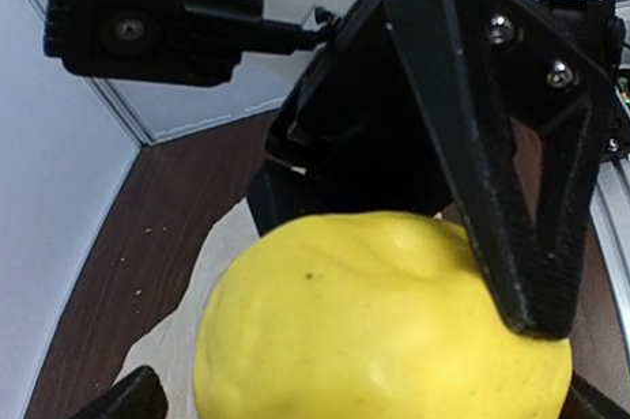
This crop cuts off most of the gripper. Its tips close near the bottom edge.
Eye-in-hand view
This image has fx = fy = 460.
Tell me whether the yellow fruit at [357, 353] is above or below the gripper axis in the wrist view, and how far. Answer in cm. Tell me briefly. It's 3.9 centimetres up.
